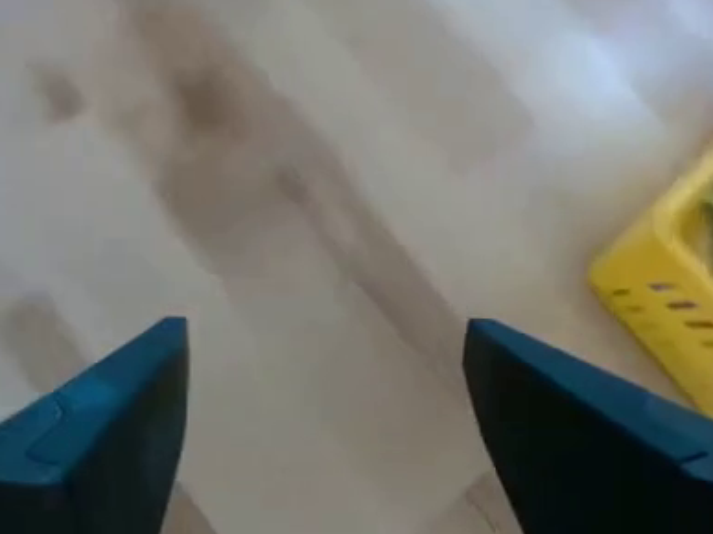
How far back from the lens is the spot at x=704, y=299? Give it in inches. 6.7 in
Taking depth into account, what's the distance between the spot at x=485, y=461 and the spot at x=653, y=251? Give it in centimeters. 8.0 cm
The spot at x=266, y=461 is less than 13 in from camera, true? Yes
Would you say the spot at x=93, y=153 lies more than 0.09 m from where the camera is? Yes
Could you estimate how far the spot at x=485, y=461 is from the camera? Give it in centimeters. 19.5 cm
